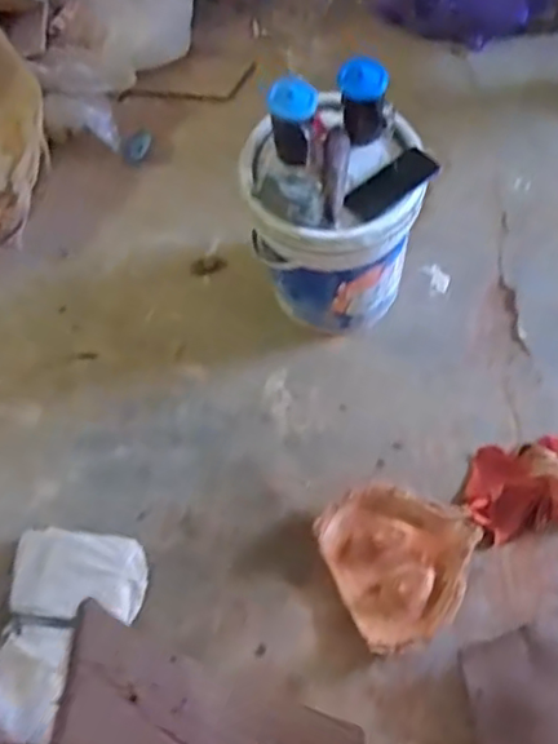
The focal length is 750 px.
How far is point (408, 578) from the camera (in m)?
1.258
